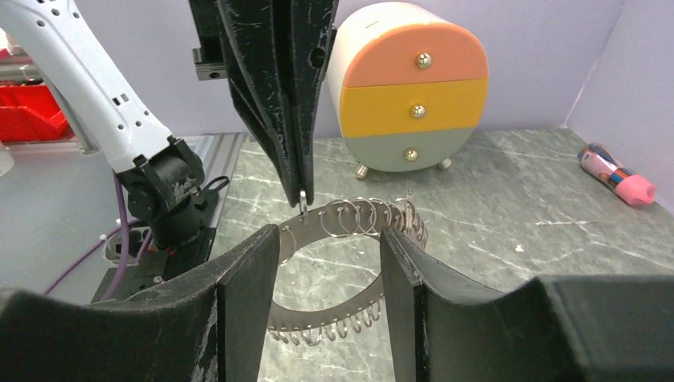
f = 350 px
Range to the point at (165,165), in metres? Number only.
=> 0.403
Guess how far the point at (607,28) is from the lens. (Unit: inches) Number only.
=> 25.6
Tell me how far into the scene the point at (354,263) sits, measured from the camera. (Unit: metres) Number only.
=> 0.466
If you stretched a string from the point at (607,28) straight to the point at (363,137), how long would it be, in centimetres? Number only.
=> 53.6
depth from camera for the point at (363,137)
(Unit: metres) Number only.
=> 0.537
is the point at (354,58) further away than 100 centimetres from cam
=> No.
